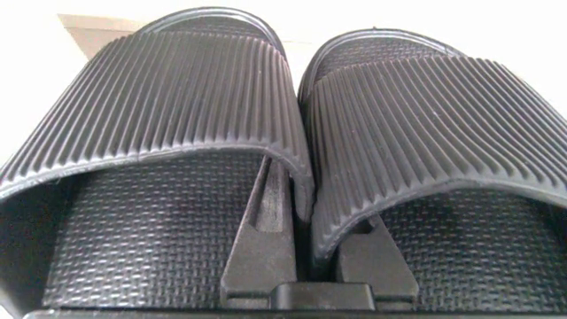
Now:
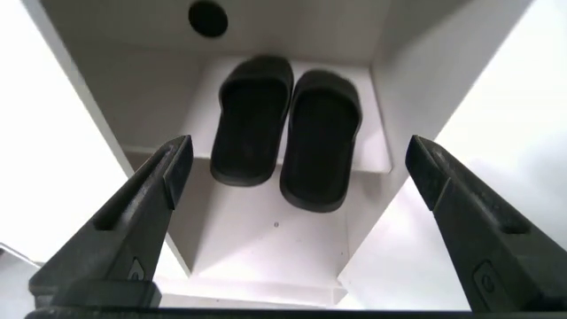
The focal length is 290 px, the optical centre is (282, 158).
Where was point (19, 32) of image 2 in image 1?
out of view
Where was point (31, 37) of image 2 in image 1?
out of view
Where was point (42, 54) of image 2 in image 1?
out of view
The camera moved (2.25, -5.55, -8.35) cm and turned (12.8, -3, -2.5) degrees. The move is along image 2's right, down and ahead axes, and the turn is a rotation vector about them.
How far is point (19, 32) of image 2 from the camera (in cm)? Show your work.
Match in image 1: out of view, so can't triangulate
Depth by eye ≈ 16.4 cm
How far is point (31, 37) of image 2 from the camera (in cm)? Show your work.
Match in image 1: out of view, so can't triangulate
Depth by eye ≈ 16.6 cm
